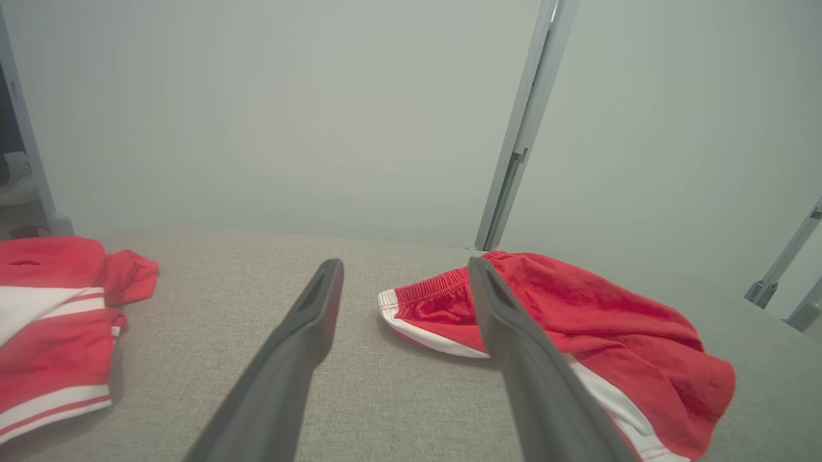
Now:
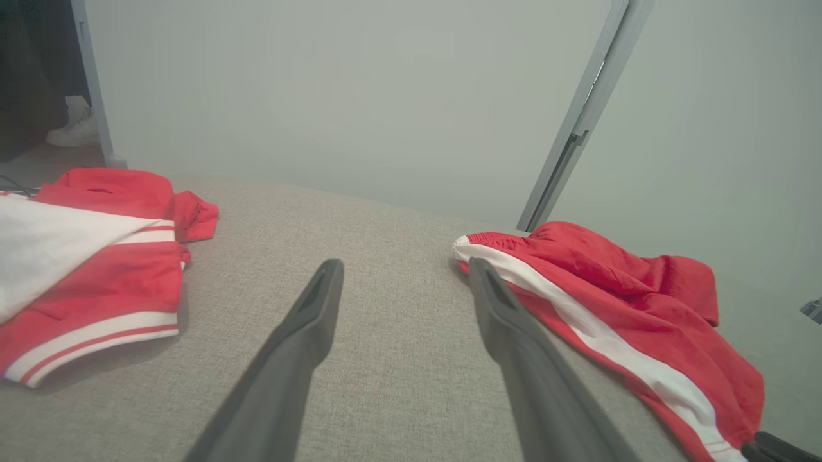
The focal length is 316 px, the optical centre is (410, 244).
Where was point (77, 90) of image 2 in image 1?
[15, 148]
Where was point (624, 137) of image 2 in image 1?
[562, 152]
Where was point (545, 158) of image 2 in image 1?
[492, 178]
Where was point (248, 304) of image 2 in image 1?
[187, 363]
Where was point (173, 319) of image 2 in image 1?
[105, 390]
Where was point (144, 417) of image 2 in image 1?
out of view
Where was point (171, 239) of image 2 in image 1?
[100, 306]
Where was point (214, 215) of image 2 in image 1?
[154, 272]
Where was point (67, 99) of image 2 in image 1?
[6, 156]
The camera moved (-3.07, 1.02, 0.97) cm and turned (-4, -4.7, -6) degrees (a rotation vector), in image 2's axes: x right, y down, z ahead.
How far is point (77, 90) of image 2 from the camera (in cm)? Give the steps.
Match in image 1: (15, 148)
Lens distortion: too large to triangulate
Depth by eye ≈ 121.1 cm
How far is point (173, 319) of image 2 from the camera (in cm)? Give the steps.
Match in image 1: (105, 390)
Lens distortion: too large to triangulate
Depth by eye ≈ 19.1 cm
